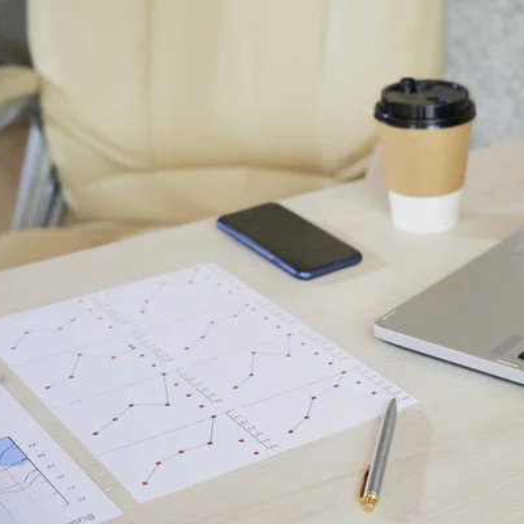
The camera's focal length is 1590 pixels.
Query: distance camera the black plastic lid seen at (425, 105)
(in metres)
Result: 1.39
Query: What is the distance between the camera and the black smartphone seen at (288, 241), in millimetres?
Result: 1427
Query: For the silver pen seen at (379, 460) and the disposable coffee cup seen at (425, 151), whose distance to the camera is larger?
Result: disposable coffee cup
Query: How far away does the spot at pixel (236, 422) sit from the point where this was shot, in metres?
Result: 1.18
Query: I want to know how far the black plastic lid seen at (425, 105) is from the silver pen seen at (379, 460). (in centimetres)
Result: 38
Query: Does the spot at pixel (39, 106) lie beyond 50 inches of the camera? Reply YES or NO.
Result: YES
